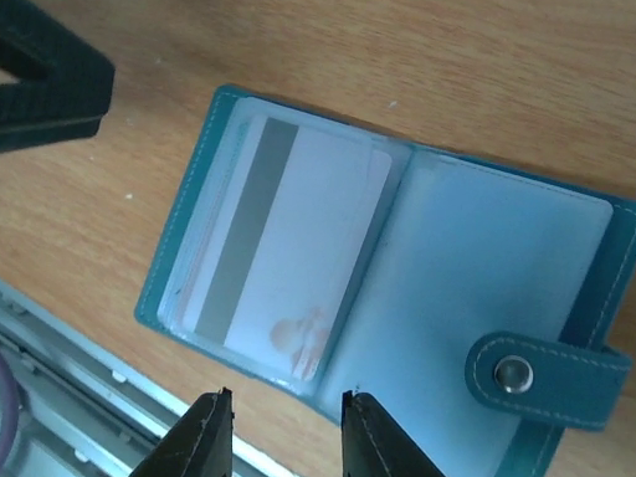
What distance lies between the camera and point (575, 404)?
13.0 centimetres

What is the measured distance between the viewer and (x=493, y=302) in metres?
0.148

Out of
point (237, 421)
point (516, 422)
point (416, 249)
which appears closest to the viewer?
point (516, 422)

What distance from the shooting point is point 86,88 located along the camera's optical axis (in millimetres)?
124

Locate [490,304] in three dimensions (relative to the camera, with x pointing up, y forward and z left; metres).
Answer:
(-0.020, 0.148, -0.051)

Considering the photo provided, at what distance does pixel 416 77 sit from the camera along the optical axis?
0.183 m

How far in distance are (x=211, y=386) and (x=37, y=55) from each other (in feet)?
0.440

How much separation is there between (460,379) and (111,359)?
0.152m

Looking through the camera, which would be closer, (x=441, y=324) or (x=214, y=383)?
(x=441, y=324)

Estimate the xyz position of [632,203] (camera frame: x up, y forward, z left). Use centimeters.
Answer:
(1.0, 14.6, -9.1)

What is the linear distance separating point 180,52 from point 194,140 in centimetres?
4.0

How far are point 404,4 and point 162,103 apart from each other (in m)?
0.107

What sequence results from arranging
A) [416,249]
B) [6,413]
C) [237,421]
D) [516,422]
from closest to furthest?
[516,422], [416,249], [237,421], [6,413]

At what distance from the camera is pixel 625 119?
0.541ft

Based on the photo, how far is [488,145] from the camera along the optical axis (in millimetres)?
175

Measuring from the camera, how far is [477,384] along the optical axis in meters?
0.131

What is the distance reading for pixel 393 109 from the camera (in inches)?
7.24

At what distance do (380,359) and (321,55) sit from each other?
4.61 inches

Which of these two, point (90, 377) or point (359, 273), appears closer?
point (359, 273)

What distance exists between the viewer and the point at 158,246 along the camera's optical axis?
19.7 cm

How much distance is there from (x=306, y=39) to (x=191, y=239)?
91mm

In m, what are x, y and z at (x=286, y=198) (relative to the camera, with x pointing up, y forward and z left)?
(0.015, 0.177, 0.012)

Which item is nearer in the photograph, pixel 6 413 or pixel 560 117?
pixel 560 117
